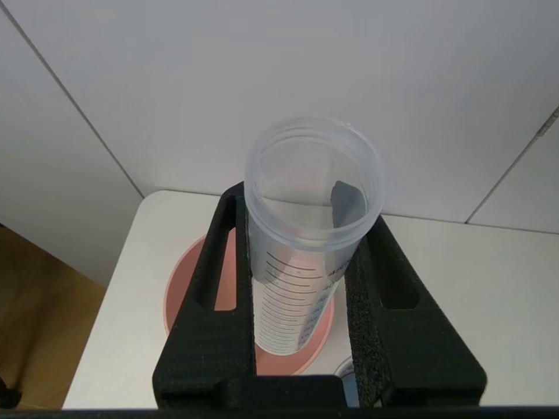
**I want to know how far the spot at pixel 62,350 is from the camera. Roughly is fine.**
113 cm

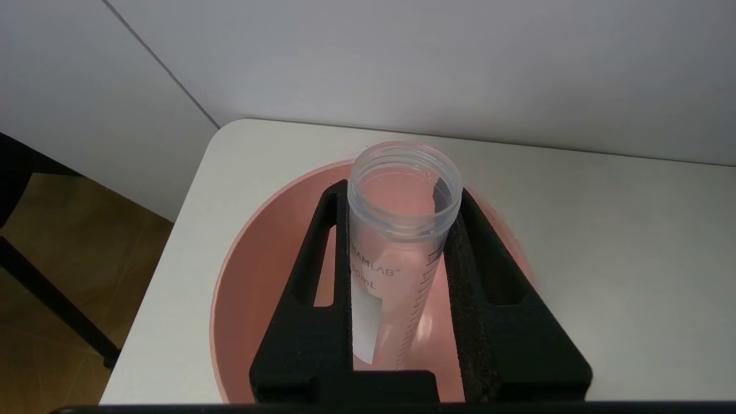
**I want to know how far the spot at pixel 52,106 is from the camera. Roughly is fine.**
39 cm

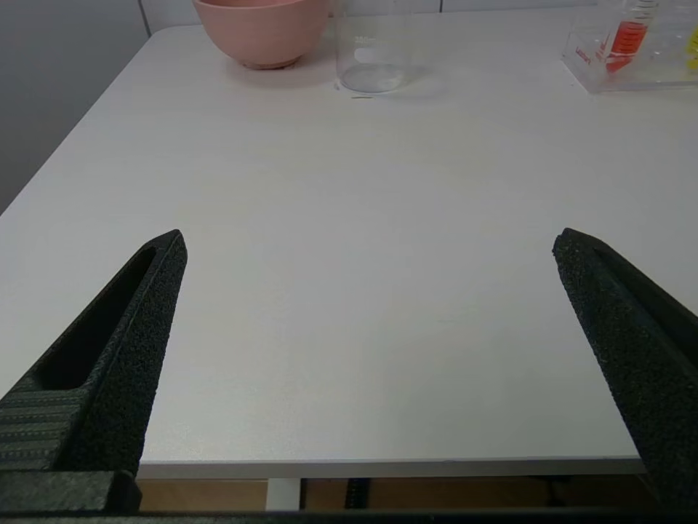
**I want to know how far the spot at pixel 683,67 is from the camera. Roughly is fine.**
43 cm

